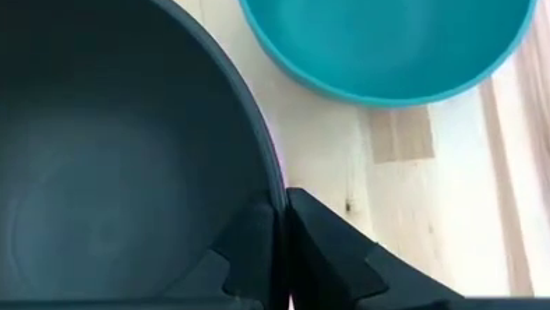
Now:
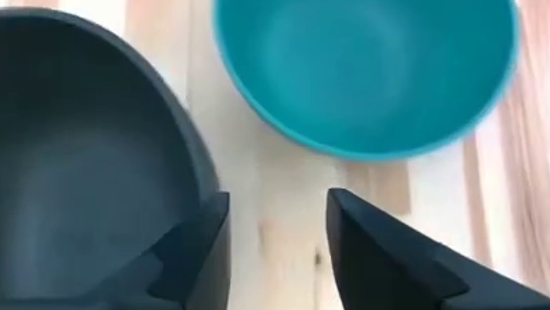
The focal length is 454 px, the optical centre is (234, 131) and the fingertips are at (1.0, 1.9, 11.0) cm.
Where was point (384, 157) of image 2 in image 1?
[406, 103]
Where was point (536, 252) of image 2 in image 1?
out of view
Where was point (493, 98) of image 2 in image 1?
[513, 43]
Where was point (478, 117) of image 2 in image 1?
[498, 62]
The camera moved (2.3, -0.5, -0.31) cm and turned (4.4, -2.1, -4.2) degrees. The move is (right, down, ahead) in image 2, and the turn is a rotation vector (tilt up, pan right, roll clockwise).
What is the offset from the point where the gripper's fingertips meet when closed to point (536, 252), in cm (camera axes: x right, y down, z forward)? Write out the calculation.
Same point in image 1: out of view, so can't triangulate
Depth by eye ≈ 25.7 cm
Right of the camera ≈ 17.3 cm
Down from the camera ≈ 6.9 cm
From the fingertips = (right, down, depth) - fingertips = (17.3, 6.9, 25.7) - (1.0, 1.9, 11.0) = (16.3, 5.0, 14.7) cm
Between the fingers? no
